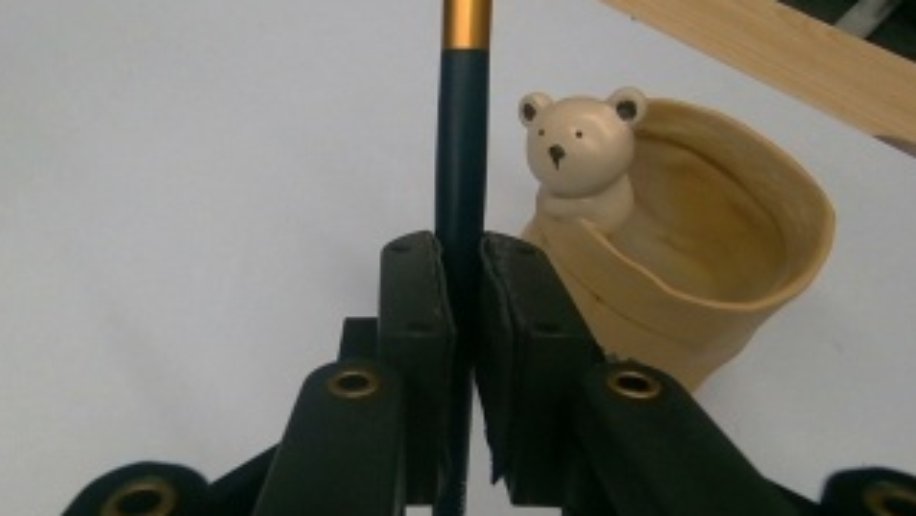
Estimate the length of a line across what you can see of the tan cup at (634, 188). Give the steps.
Real size ≈ 8.2 cm
Edges: (540, 94), (764, 318)
Apparent size = √((764 − 540)² + (318 − 94)²) = 317 px
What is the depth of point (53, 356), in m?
0.238
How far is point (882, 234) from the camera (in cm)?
26.0
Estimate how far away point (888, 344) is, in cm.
23.4
